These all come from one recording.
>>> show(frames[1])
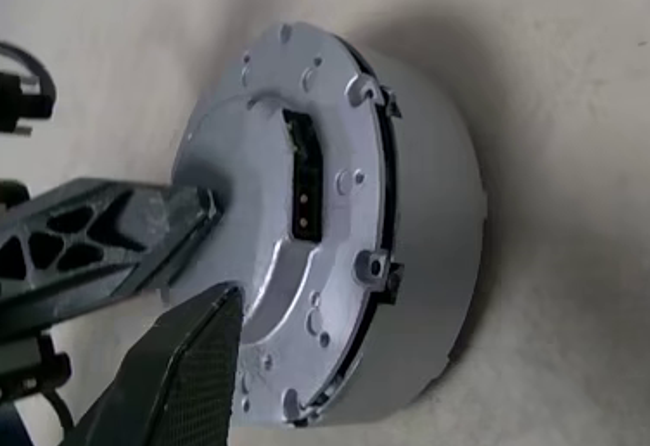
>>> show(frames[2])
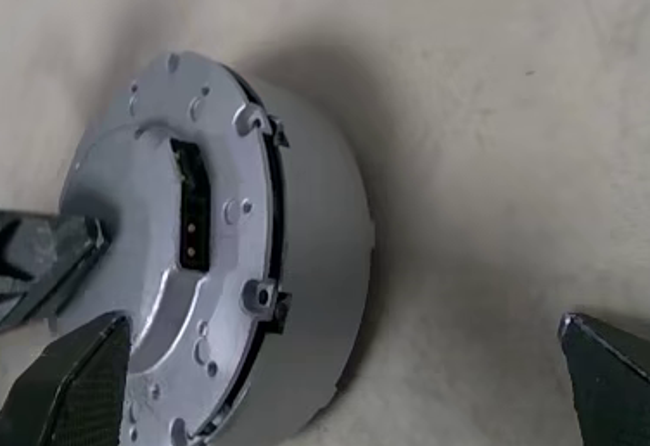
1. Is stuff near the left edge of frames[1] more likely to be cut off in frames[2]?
yes
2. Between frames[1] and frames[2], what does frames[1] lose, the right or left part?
right
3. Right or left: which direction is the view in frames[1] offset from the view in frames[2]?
left
